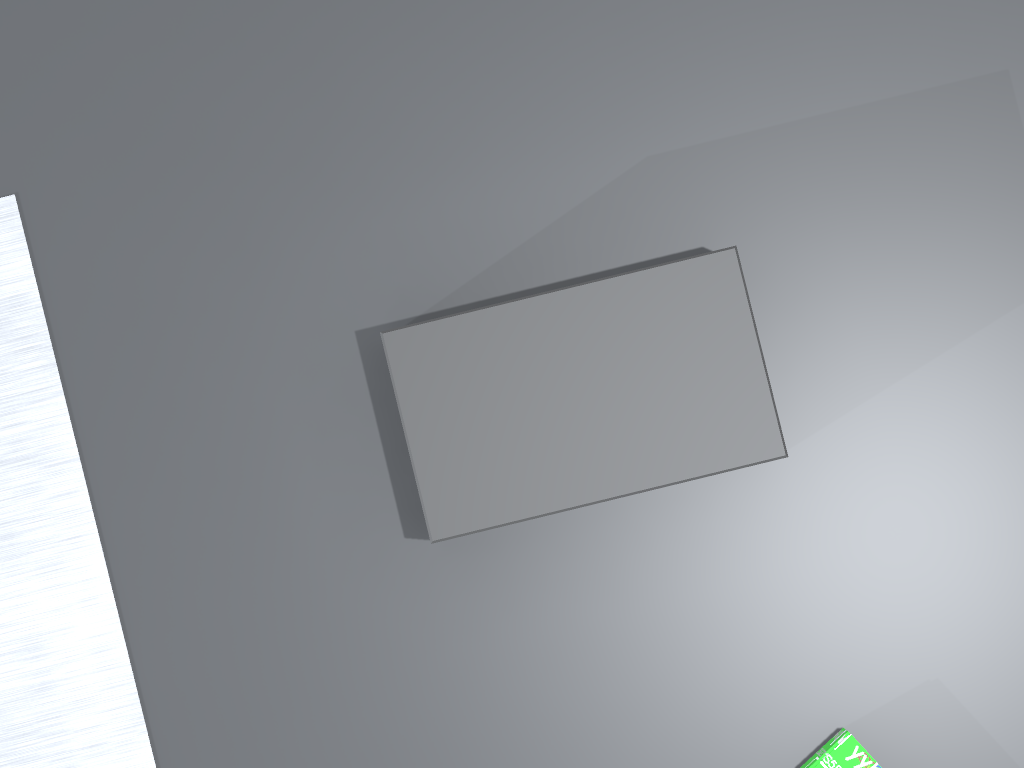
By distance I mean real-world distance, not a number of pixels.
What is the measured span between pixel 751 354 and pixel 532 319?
0.235 ft

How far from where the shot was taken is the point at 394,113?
36.01 inches

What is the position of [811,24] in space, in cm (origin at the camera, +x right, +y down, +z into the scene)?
(10.2, -12.3, 91.6)

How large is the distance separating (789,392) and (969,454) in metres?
0.065

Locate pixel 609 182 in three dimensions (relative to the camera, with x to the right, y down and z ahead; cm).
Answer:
(3.3, -6.9, 91.4)

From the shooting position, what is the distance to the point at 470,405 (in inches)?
34.12

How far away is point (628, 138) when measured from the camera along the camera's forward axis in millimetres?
914

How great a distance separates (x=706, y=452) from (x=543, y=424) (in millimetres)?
53

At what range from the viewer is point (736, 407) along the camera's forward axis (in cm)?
86.7

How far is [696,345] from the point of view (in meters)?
0.867

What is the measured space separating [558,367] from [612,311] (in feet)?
0.083

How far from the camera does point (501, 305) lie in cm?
86.8

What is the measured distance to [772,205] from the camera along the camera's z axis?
35.97 inches

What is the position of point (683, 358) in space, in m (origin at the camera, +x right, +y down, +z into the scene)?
(0.055, -0.008, 0.867)

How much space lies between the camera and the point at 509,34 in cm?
91.5

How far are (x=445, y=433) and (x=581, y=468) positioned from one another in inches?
1.78

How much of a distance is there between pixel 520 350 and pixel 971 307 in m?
0.161

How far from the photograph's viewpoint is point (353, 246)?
913mm
